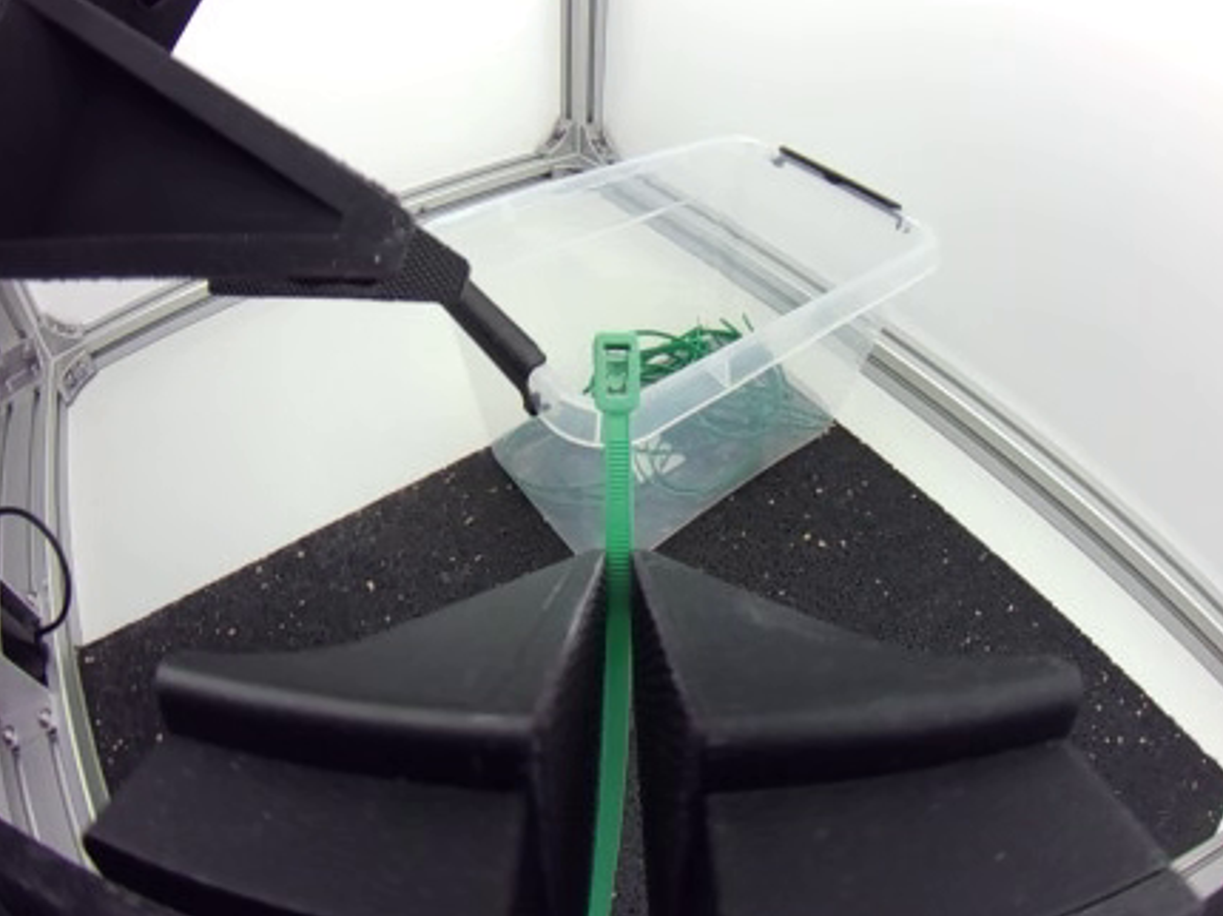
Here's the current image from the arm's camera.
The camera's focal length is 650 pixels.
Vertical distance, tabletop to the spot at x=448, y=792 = 30.4 cm
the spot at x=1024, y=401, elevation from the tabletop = 3.6 cm
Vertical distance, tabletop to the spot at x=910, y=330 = 3.2 cm
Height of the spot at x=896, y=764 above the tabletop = 30.7 cm
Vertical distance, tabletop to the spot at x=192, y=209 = 30.8 cm
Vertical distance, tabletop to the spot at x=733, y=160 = 17.2 cm
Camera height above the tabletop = 34.9 cm
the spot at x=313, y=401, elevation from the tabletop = 0.0 cm
